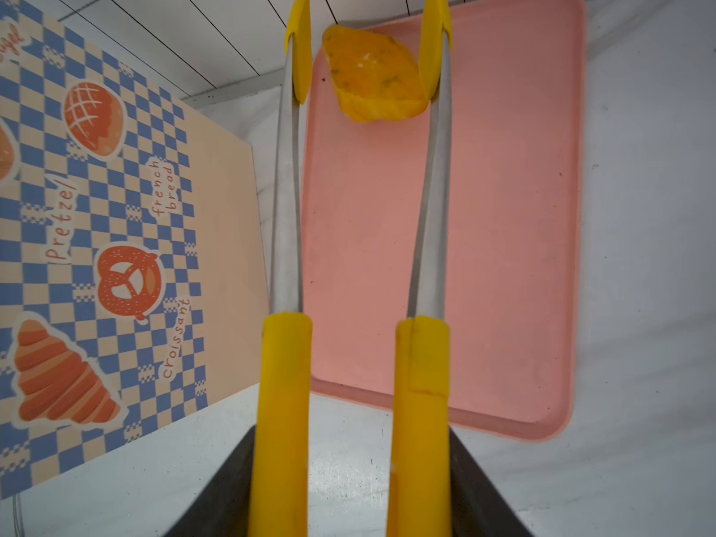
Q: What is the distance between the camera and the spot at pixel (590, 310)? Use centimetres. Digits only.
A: 26
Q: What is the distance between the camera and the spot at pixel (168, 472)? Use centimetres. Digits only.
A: 41
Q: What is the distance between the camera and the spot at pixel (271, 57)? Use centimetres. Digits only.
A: 39
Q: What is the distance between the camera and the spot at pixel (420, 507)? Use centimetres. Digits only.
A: 7
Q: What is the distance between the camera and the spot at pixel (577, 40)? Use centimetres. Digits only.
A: 27
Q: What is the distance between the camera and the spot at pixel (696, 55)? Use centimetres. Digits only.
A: 25
